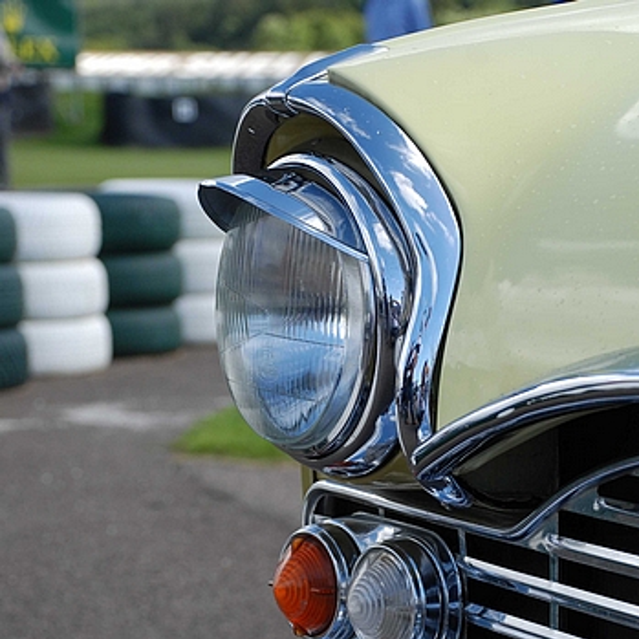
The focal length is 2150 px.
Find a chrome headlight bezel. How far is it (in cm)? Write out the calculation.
Pixel: (378, 323)
Endpoints: (297, 154), (367, 469)
Apparent span = sqrt((367 - 297)**2 + (469 - 154)**2) = 323 px
True span ~ 20.1 cm
Distance = focal length * true span / apparent span = 2150 * 20.1 / 323 = 133.8 cm
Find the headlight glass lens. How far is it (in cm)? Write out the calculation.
Pixel: (293, 330)
Endpoints: (271, 215), (312, 454)
Apparent span = sqrt((312 - 271)**2 + (454 - 215)**2) = 242 px
True span ~ 15.5 cm
Distance = focal length * true span / apparent span = 2150 * 15.5 / 242 = 137.7 cm
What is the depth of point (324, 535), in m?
1.514
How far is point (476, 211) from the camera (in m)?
1.306
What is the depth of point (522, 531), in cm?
131.3
